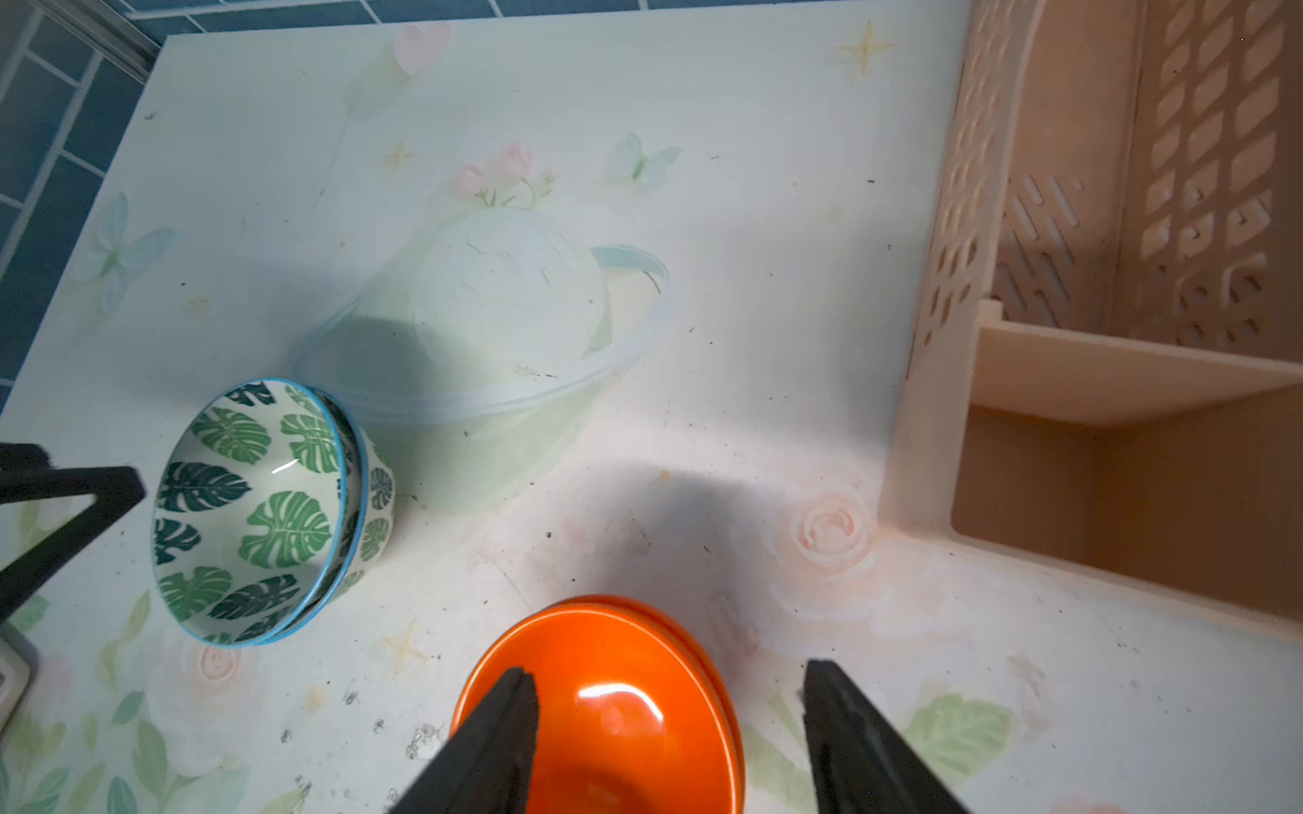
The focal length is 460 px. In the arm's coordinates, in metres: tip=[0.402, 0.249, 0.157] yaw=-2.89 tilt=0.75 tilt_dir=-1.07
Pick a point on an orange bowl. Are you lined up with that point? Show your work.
Orange bowl: at (640, 744)
Spot straight below the gripper: (720, 600)
Error right in the image ≈ -0.033 m
Error up in the image ≈ -0.052 m
Image right, in the arm's axes = (cos(yaw), sin(yaw)) = (cos(-2.89), sin(-2.89)) = (-0.969, -0.249)
Image up, in the arm's axes = (-sin(yaw), cos(yaw)) = (0.249, -0.969)
Move = error right × image right + error up × image up = -0.033 × (-0.969, -0.249) + (-0.052) × (0.249, -0.969) = (0.019, 0.059) m
Goal = tip + move = (0.402, 0.249) + (0.019, 0.059) = (0.421, 0.308) m
Length of the move = √(0.019² + 0.059²) = 0.062 m
Lined up (within 0.02 m)? 0.062 ≥ 0.02, so no
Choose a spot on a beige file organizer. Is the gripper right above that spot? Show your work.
Beige file organizer: at (1101, 414)
Spot straight below the gripper: (720, 600)
Error right in the image ≈ 0.156 m
Error up in the image ≈ 0.072 m
Image right, in the arm's axes = (cos(yaw), sin(yaw)) = (cos(-2.89), sin(-2.89)) = (-0.969, -0.249)
Image up, in the arm's axes = (-sin(yaw), cos(yaw)) = (0.249, -0.969)
Move = error right × image right + error up × image up = 0.156 × (-0.969, -0.249) + 0.072 × (0.249, -0.969) = (-0.133, -0.109) m
Goal = tip + move = (0.402, 0.249) + (-0.133, -0.109) = (0.269, 0.140) m
Length of the move = √((-0.133)² + (-0.109)²) = 0.172 m
Lined up (within 0.02 m)? 0.172 ≥ 0.02, so no
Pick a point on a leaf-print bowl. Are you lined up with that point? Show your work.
Leaf-print bowl: at (251, 504)
Spot straight below the gripper: (720, 600)
Error right in the image ≈ -0.268 m
Error up in the image ≈ 0.045 m
Image right, in the arm's axes = (cos(yaw), sin(yaw)) = (cos(-2.89), sin(-2.89)) = (-0.969, -0.249)
Image up, in the arm's axes = (-sin(yaw), cos(yaw)) = (0.249, -0.969)
Move = error right × image right + error up × image up = -0.268 × (-0.969, -0.249) + 0.045 × (0.249, -0.969) = (0.271, 0.023) m
Goal = tip + move = (0.402, 0.249) + (0.271, 0.023) = (0.673, 0.272) m
Length of the move = √(0.271² + 0.023²) = 0.272 m
Lined up (within 0.02 m)? 0.272 ≥ 0.02, so no
